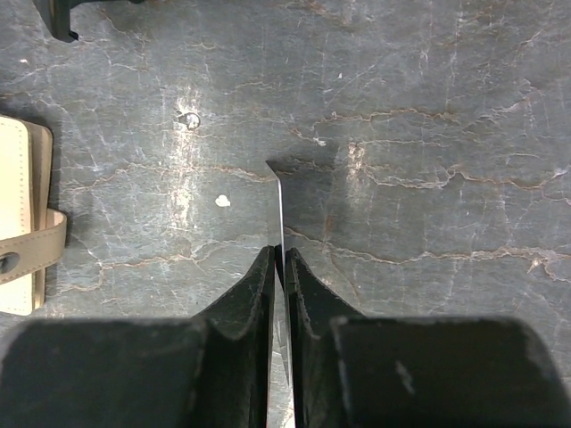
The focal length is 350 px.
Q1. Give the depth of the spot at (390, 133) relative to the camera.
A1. roughly 16.0 cm

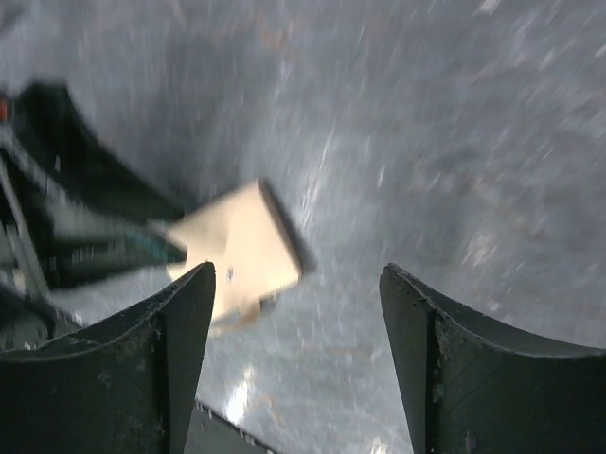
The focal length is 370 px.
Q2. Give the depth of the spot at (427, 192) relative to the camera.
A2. roughly 23.7 cm

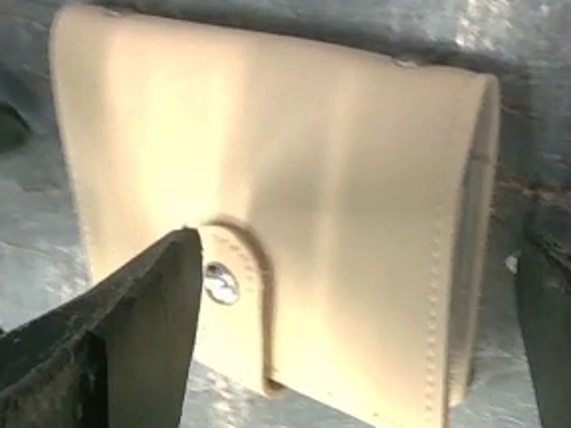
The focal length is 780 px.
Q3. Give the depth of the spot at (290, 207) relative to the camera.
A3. roughly 15.6 cm

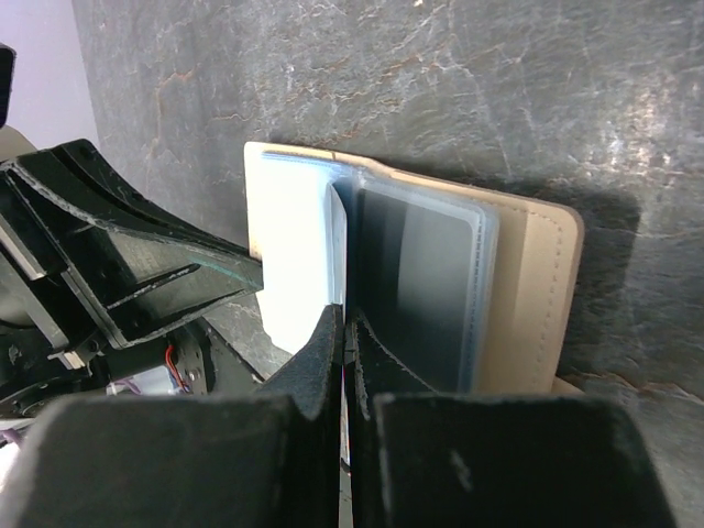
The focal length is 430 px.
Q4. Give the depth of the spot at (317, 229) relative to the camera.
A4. roughly 17.5 cm

